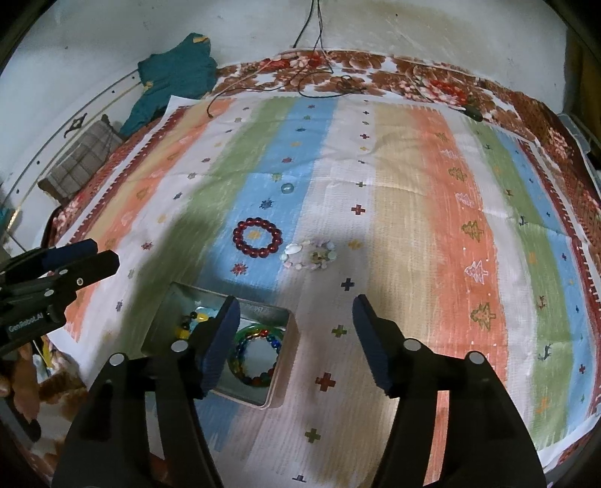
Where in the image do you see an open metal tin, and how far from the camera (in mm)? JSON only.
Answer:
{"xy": [282, 360], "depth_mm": 179}

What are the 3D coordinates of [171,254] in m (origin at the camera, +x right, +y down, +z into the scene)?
(-0.199, 0.014, 0.319)

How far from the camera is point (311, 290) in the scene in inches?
10.64

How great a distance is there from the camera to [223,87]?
28.48 inches

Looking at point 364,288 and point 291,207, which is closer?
point 364,288

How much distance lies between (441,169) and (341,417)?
1.401 feet

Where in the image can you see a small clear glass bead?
[287,188]

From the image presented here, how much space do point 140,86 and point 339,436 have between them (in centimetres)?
143.7

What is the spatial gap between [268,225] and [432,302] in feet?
0.809

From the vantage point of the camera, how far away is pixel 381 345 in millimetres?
79

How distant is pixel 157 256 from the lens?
1.046ft

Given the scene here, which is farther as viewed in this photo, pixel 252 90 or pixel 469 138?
pixel 252 90

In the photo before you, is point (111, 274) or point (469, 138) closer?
point (111, 274)

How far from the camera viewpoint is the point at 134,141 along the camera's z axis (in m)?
0.623

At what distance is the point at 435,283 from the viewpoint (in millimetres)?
253

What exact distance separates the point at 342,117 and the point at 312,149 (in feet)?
0.516

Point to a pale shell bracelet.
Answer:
(310, 255)

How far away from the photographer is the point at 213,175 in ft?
1.372

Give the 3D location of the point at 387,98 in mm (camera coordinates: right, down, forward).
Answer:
(259, -435, 550)

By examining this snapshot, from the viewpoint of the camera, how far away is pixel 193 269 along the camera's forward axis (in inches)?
11.92

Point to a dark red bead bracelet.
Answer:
(256,237)
